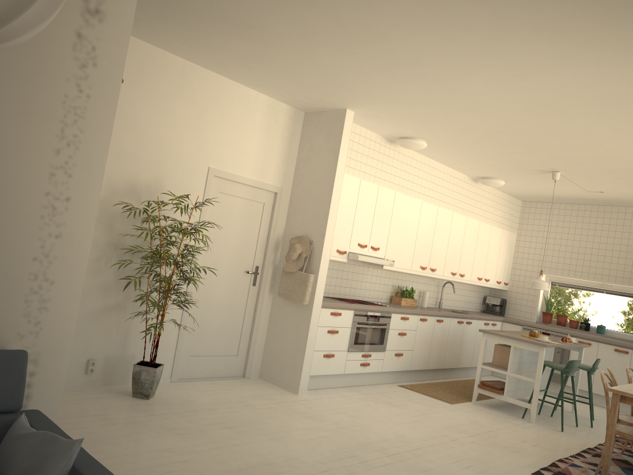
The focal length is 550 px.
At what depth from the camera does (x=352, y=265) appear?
6775 mm

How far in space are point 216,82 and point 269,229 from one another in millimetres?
1582

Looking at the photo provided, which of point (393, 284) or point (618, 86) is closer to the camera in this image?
point (618, 86)

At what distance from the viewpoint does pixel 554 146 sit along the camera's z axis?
5634 millimetres

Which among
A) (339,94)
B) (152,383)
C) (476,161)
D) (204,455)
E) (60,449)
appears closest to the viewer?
(60,449)

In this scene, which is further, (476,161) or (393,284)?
(393,284)

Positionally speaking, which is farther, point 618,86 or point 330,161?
point 330,161

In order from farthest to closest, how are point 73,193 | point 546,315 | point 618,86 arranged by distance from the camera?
point 546,315
point 618,86
point 73,193

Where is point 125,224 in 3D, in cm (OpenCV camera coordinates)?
(-161, -7, 461)

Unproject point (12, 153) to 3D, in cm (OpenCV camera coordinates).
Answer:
(-131, -34, 236)

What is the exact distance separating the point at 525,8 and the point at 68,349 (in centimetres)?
296

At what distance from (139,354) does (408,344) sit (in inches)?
133

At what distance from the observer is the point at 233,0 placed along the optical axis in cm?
352

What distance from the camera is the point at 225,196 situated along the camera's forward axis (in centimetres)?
536

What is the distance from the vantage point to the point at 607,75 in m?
3.69

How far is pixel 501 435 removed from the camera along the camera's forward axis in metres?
5.21

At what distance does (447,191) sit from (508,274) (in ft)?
8.09

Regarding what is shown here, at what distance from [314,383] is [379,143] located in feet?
9.22

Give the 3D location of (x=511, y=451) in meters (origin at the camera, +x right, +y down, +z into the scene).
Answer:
(1.68, 1.88, 4.73)

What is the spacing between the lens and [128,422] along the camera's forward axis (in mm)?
3846

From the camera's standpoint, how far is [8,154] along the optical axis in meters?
2.36

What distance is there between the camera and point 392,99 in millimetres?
5006

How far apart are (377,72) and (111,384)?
3.40 m
